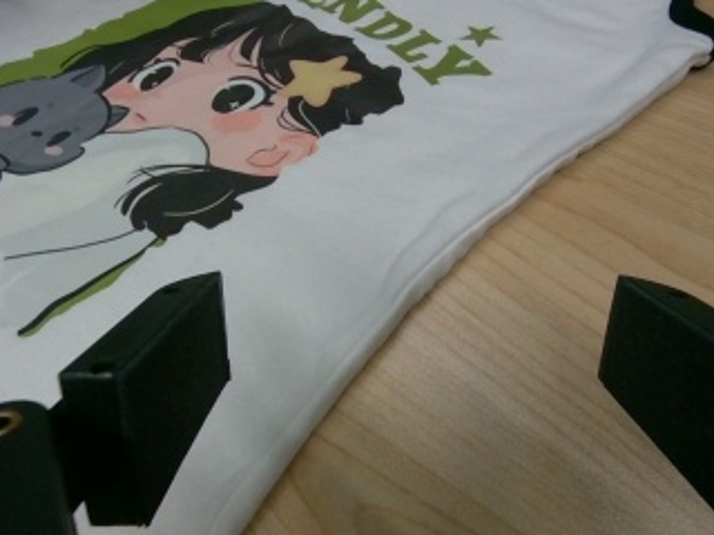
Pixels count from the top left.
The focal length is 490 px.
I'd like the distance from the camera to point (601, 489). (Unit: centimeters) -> 10.8cm
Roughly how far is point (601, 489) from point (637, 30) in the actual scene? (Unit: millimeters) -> 209mm
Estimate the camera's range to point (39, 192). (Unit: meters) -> 0.178m
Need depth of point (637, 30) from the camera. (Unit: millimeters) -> 220mm
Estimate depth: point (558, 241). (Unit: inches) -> 6.0in
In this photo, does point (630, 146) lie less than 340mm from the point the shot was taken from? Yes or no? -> Yes
